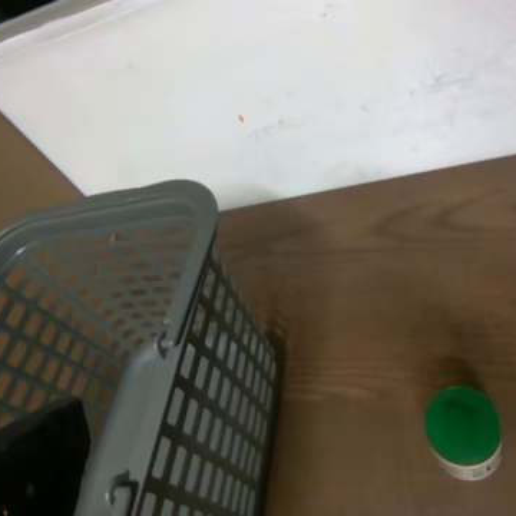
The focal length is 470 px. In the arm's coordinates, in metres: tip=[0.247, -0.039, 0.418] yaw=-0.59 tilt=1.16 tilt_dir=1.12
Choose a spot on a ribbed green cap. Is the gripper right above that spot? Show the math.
Ribbed green cap: pixel (462, 416)
Going straight down, the gripper lands: below the image
Offset right in the image ~ 0.038 m
Offset up in the image ~ 0.118 m
Image right, in the arm's axes = (cos(yaw), sin(yaw)) = (cos(-0.59), sin(-0.59)) = (0.831, -0.556)
Image up, in the arm's axes = (-sin(yaw), cos(yaw)) = (0.556, 0.831)
Move = offset right * image right + offset up * image up = 0.038 * (0.831, -0.556) + 0.118 * (0.556, 0.831) = (0.097, 0.077) m
New position = tip + move = (0.247, -0.039) + (0.097, 0.077) = (0.344, 0.038) m
Length of the move = sqrt(0.097**2 + 0.077**2) = 0.124 m
Lined up (within 0.02 m)? 0.124 >= 0.02, so no
